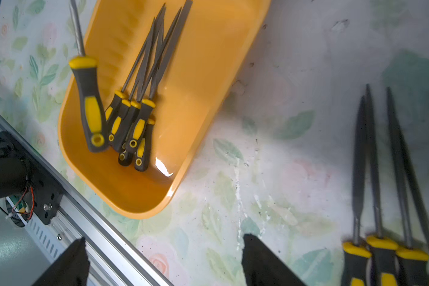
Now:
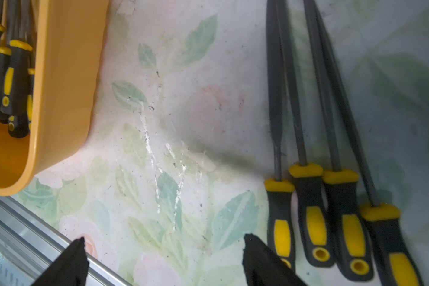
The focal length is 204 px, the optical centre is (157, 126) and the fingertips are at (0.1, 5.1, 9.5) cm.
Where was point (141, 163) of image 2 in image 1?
[228, 206]
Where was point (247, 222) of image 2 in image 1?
[321, 274]
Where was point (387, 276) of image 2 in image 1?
out of view
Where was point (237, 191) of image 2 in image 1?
[315, 246]
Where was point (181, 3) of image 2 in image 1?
[285, 96]
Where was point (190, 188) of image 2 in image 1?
[271, 235]
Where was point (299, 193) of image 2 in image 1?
[374, 260]
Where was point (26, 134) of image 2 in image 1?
[129, 164]
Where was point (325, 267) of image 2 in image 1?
out of view
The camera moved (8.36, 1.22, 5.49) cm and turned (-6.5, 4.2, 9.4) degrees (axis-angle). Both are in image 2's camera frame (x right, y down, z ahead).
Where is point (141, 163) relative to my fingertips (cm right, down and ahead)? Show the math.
Same point in image 1: (228, 206)
Lens distortion: small
Without the rotation = (228, 206) rotated by (6.5, -4.2, -9.4) degrees = (219, 168)
Disparity in x = 219 - 141 = 78 px
Pixels from centre = 219 - 157 = 62 px
Depth = (focal length · move right - pixels from centre · move ahead) / disparity = (204 · 8.36 - 62 · 5.49) / 78 = (1705.44 - 340.38) / 78 = 1365.06 / 78 = 17.5 cm
Right of the camera ≈ -1.4 cm
Down from the camera ≈ 3.0 cm
From the fingertips = (right, down, depth) - fingertips = (-1.4, 3.0, 17.5) - (0.1, 5.1, 9.5) = (-1.5, -2.1, 8.0) cm
Between the fingers? no
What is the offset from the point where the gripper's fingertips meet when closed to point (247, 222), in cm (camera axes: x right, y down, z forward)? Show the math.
Same point in image 1: (321, 274)
Lens distortion: small
Without the rotation = (321, 274) rotated by (6.5, -4.2, -9.4) degrees = (306, 211)
Disparity in x = 306 - 247 = 59 px
Pixels from centre = 306 - 157 = 149 px
Depth = (focal length · move right - pixels from centre · move ahead) / disparity = (204 · 8.36 - 149 · 5.49) / 59 = (1705.44 - 818.01) / 59 = 887.43 / 59 = 15.0 cm
Right of the camera ≈ 6.7 cm
Down from the camera ≈ 6.6 cm
From the fingertips = (right, down, depth) - fingertips = (6.7, 6.6, 15.0) - (0.1, 5.1, 9.5) = (6.6, 1.5, 5.5) cm
Between the fingers? no
